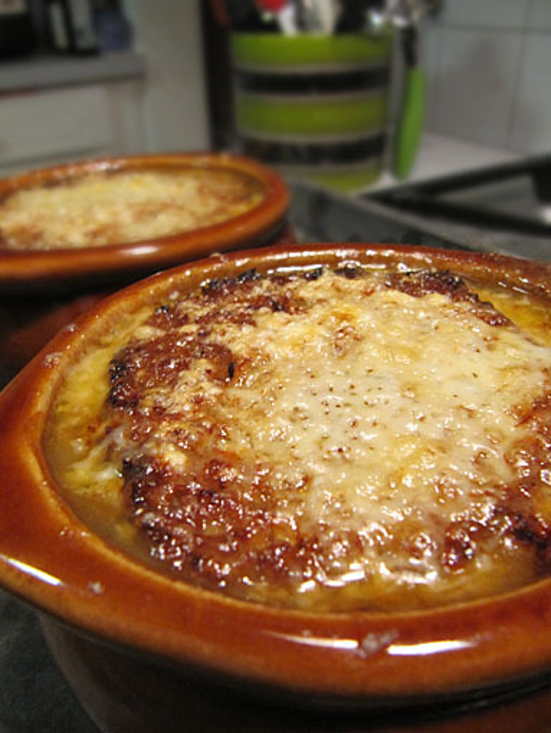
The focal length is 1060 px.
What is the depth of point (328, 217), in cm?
80.9
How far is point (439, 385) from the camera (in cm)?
54.4
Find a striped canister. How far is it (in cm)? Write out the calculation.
Pixel: (314, 104)
Edges: (232, 51), (384, 148)
Apparent size = sqrt((384 - 232)^2 + (148 - 51)^2) = 180 px
Actual size: about 17.0 cm
Distance from the camera = focal length * actual size / apparent size = 1060 * 17.0 / 180 = 100.1 cm
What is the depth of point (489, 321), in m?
0.575
